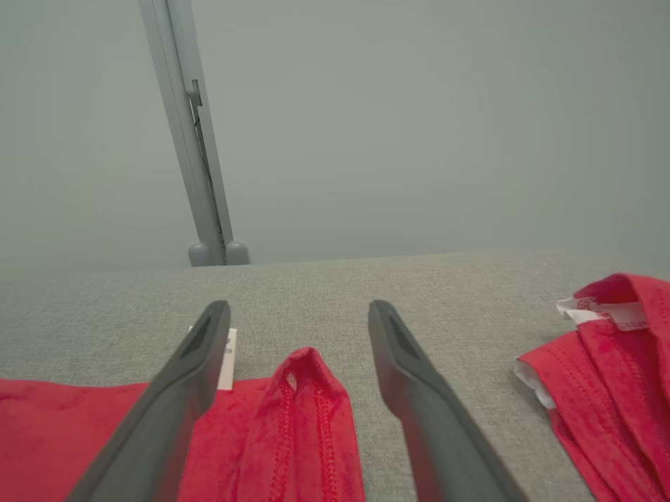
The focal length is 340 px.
Is the spot at column 414, row 122 nearer than 880 millimetres to the camera or not? (Y/N)
Y
How far from the camera would you say the spot at column 452, row 268 is, in millimetres? A rough figure will do. Answer in a sentence.
The estimated depth of the spot at column 452, row 268 from the camera is 300 millimetres.
From the viewpoint of this shot, is the spot at column 663, row 134 under 300 millimetres away? (Y/N)
N
Depth order question: does the spot at column 278, row 475 come after the spot at column 171, row 378 going away from the camera? (Y/N)
Y
Between the spot at column 31, row 434 and the spot at column 477, row 352, what's closest to the camera? Answer in a sentence.
The spot at column 31, row 434 and the spot at column 477, row 352 differ in depth, and the closer of them is the spot at column 31, row 434.
